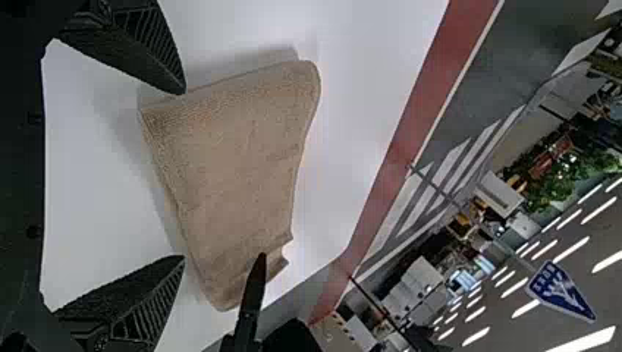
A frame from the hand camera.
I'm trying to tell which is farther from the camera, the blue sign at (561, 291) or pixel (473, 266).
Pixel (473, 266).
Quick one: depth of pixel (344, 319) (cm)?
Approx. 694.7 cm.
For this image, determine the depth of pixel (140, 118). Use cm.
Approx. 26.6 cm.
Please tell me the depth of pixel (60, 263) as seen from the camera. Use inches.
Approx. 12.4 in.
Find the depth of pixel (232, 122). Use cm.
Approx. 31.8 cm.
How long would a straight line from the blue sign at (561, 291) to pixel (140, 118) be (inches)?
Approx. 134.0 in.
